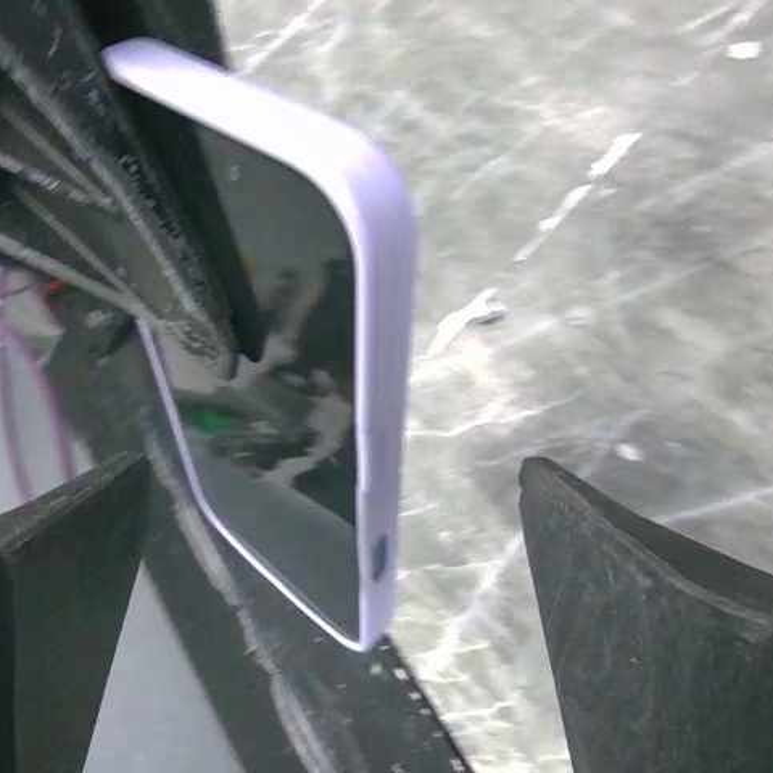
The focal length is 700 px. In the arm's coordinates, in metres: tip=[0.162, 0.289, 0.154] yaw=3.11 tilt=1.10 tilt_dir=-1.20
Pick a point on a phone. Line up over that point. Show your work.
Phone: at (277, 438)
Going straight down, the gripper lands at: (331, 470)
Error right in the picture ≈ -0.007 m
Error up in the picture ≈ 0.007 m
Picture right, in the arm's axes = (cos(yaw), sin(yaw)) = (cos(3.11), sin(3.11)) = (-1.000, 0.032)
Picture up, in the arm's axes = (-sin(yaw), cos(yaw)) = (-0.032, -1.000)
Move = error right · picture right + error up · picture up = -0.007 · (-1.000, 0.032) + 0.007 · (-0.032, -1.000) = (0.007, -0.007) m
New position = tip + move = (0.162, 0.289) + (0.007, -0.007) = (0.169, 0.282) m
Distance to move = √(0.007² + (-0.007)²) = 0.010 m
Lined up before the move (within 0.02 m)? 0.010 < 0.02, so yes
